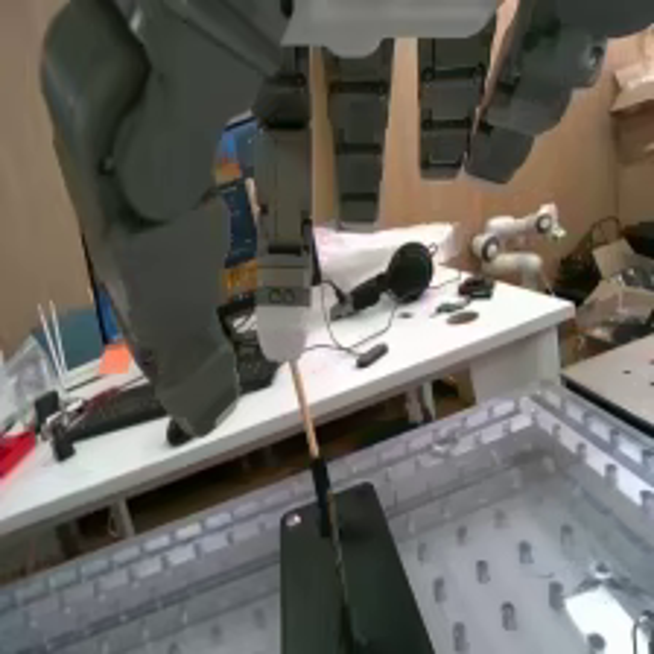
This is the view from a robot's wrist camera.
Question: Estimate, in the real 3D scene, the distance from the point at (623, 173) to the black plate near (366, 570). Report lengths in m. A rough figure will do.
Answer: roughly 3.3 m

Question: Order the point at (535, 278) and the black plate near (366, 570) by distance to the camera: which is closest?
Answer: the black plate near (366, 570)

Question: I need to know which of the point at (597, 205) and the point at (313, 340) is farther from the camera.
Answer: the point at (597, 205)

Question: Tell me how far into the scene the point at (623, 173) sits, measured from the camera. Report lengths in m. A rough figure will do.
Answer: roughly 2.7 m

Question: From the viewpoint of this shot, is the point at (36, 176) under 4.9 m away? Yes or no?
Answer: yes

